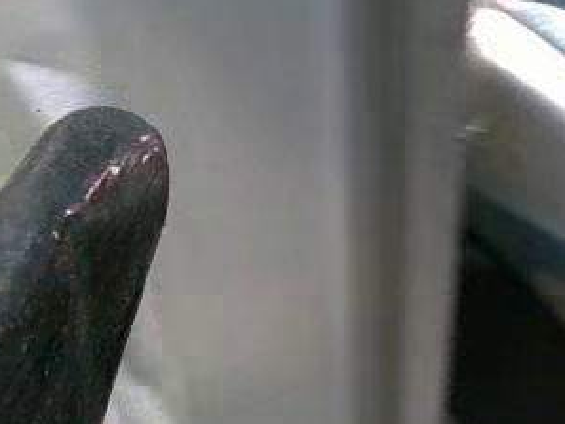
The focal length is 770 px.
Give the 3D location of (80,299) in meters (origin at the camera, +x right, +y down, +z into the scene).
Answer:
(-0.019, 0.008, 0.077)

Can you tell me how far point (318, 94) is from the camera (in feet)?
0.86

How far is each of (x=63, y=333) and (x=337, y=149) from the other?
207mm

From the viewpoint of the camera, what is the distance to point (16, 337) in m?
0.07

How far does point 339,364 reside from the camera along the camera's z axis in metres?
0.34

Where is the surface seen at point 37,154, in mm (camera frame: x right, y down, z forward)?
(-27, -7, 87)

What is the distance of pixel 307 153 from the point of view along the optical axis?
27.5 centimetres

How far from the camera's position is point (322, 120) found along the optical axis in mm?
267

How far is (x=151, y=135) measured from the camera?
0.10 metres

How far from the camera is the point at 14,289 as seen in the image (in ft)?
0.22

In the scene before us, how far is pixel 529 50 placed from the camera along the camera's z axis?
0.30 metres

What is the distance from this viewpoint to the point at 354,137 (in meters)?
0.28

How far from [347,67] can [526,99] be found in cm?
8.9

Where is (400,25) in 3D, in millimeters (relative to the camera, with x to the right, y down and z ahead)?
(38, -61, 244)
